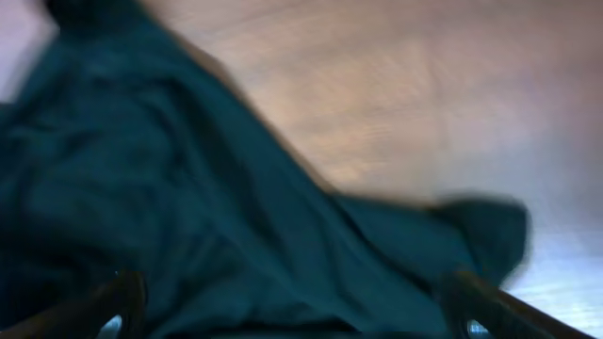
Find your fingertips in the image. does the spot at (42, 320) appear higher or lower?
Lower.

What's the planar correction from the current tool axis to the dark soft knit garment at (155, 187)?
13.8 cm left, 6.7 cm down.

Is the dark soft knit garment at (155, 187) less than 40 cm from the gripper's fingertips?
Yep.

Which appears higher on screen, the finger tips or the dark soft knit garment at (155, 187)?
The dark soft knit garment at (155, 187).

